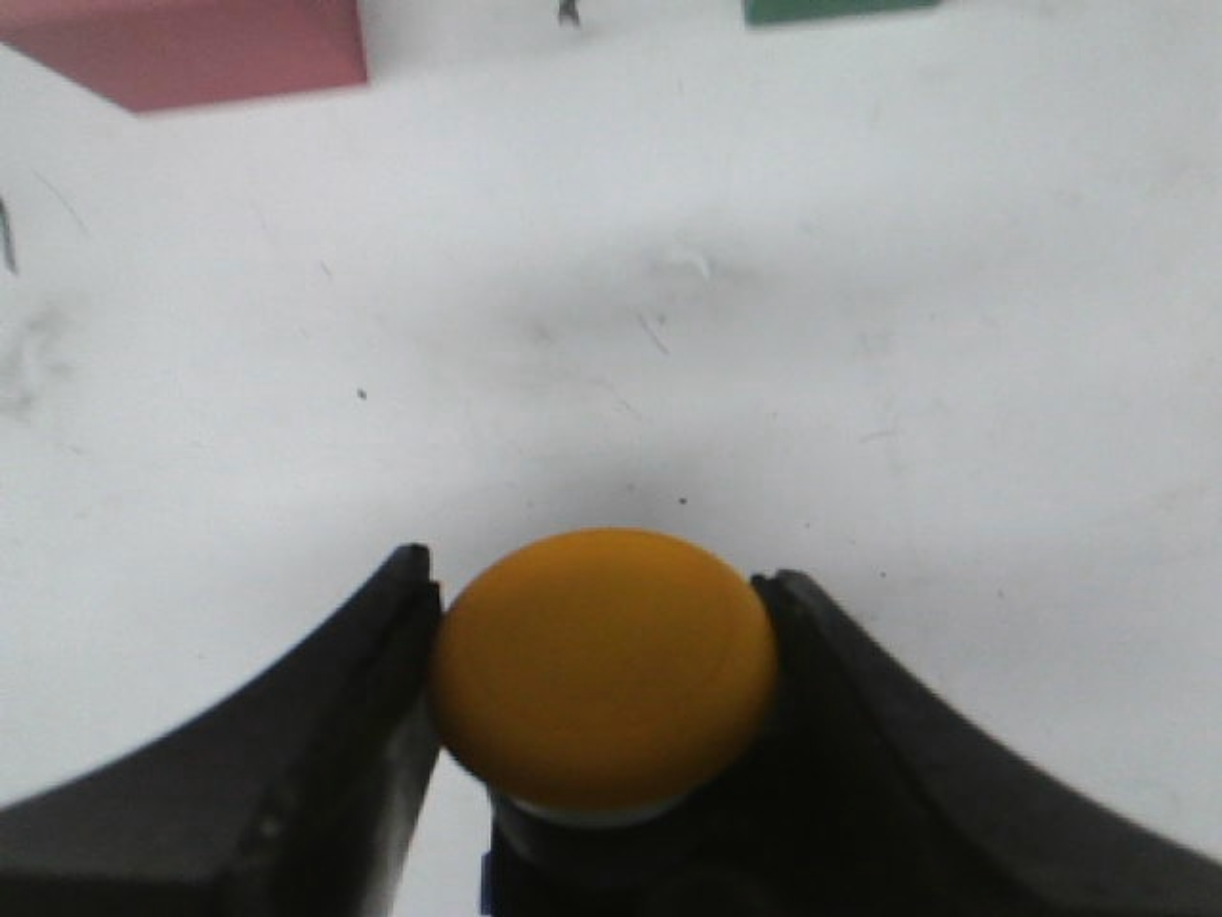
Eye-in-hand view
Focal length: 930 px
Suppose one were moved onto the camera's line of sight to the other, both keeping their distances. Which of the glossy yellow-capped button near (604, 673) or the red block near (149, 56) would be blocked?
1. the red block
2. the glossy yellow-capped button
1
Nudging the red block near (149, 56) so it sits nearer the image's vertical centre line means moving it which way, left or right?
1. right
2. left
1
If the glossy yellow-capped button near (604, 673) shifted slightly left in the frame, would the horizontal distance between the glossy yellow-capped button near (604, 673) and the red block near (149, 56) shrink?
1. no
2. yes
2
